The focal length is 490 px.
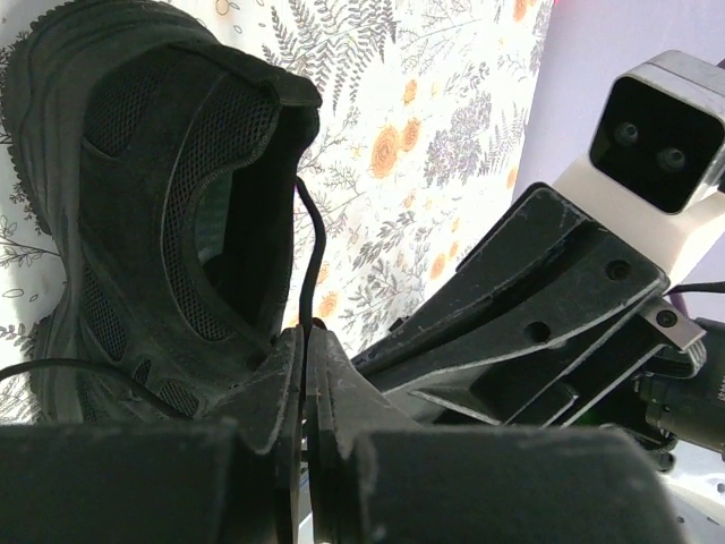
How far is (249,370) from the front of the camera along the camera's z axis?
0.631ft

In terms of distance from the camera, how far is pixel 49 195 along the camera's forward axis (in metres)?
0.17

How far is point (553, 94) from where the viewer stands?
27.40 inches

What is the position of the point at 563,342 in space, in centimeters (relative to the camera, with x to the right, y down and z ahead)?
(7.0, 2.5, 17.6)

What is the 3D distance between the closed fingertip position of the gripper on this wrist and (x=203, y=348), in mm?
57

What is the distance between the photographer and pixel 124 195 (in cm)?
15.7

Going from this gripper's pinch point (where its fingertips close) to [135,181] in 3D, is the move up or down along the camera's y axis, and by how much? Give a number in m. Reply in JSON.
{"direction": "up", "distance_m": 0.050}

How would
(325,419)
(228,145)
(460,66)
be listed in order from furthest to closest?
(460,66), (228,145), (325,419)

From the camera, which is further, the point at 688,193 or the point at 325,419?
the point at 688,193

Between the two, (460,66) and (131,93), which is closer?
(131,93)

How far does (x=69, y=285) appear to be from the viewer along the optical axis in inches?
7.42

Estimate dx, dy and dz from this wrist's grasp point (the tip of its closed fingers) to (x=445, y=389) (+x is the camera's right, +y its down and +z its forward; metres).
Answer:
(0.045, 0.021, 0.028)

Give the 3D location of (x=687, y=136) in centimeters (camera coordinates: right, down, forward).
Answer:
(10.5, -4.4, 16.8)

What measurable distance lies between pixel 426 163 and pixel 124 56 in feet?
1.21

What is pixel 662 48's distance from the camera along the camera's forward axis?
61.5 centimetres

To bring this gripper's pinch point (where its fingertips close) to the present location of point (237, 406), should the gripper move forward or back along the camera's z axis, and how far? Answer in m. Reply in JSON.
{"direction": "back", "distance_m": 0.066}

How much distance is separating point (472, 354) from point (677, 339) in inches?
2.75

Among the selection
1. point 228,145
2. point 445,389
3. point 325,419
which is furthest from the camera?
point 445,389

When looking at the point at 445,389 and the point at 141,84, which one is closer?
the point at 141,84

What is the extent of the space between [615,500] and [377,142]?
39.5 centimetres

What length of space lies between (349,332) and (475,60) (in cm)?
30.2

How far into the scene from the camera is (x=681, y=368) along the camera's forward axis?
0.22 m

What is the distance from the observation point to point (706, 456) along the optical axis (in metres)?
0.30

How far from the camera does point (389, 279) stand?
0.51 meters

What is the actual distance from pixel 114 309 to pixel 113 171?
0.176 ft

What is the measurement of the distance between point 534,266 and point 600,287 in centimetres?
2.2

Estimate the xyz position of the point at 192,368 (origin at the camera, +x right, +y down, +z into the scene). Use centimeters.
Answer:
(-6.8, 3.8, 18.7)
